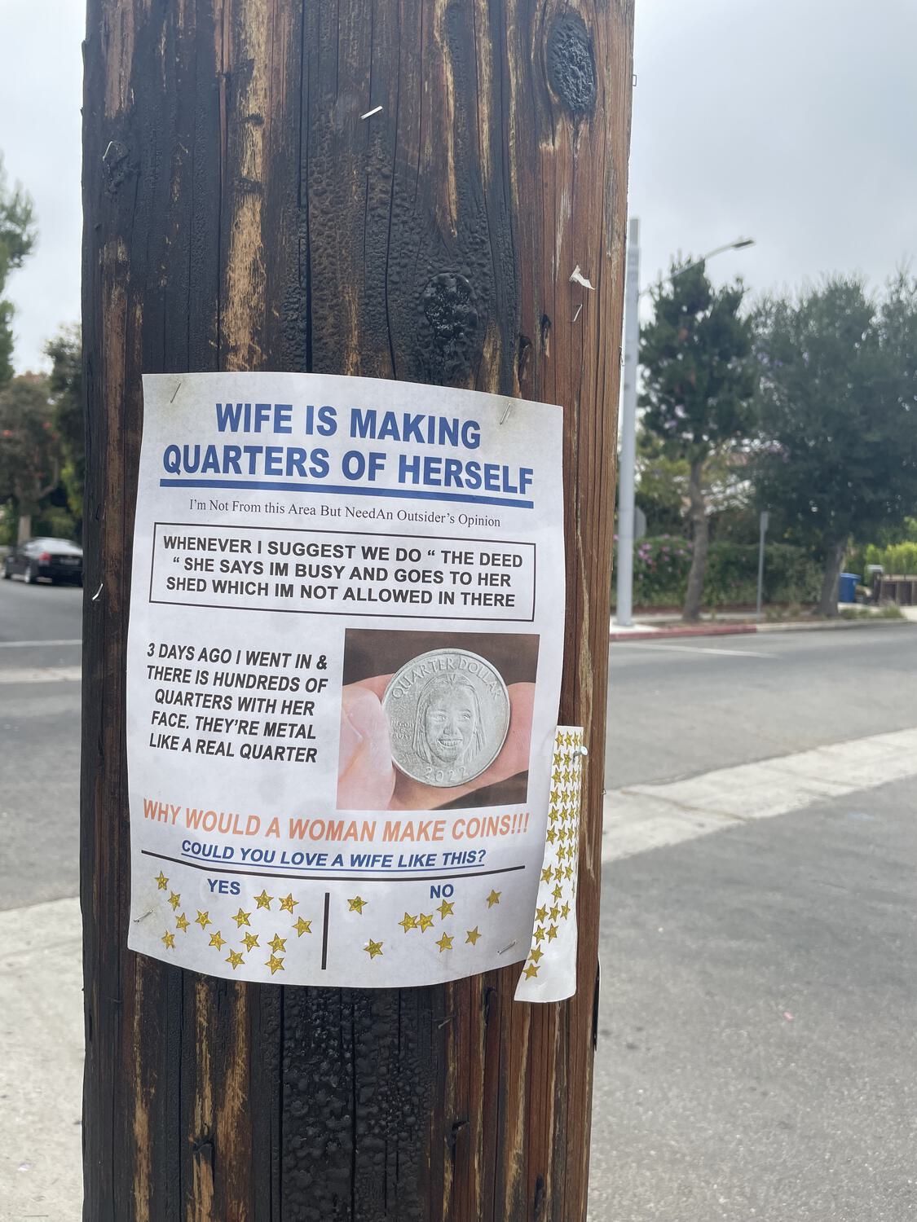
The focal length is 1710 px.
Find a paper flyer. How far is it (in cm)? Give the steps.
Location: (342, 676)
Opposite edges: (332, 984), (352, 378)
Span in the image = √((352 - 332)² + (984 - 378)²) = 606 px
Real span ≈ 27.9 cm
Distance = focal length × real span / span in the image = 1710 × 27.9 / 606 = 78.7 cm
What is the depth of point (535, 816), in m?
0.795
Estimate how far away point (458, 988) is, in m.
0.792
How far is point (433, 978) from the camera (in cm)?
78.9
